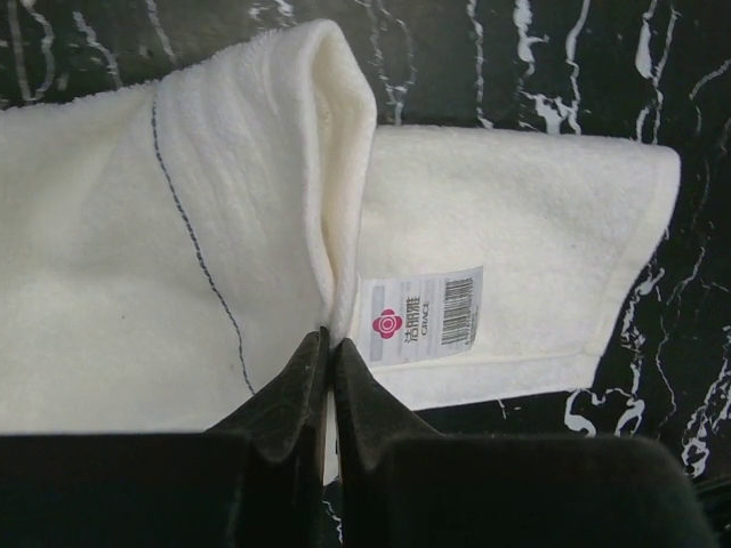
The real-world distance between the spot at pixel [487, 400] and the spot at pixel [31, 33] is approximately thirty centimetres.
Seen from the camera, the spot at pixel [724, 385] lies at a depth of thirty-eight centimetres.
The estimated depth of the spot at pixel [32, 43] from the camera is nineteen centimetres.
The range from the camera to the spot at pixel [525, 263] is twenty-eight centimetres.
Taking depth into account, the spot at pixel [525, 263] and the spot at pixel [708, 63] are fourteen centimetres apart.
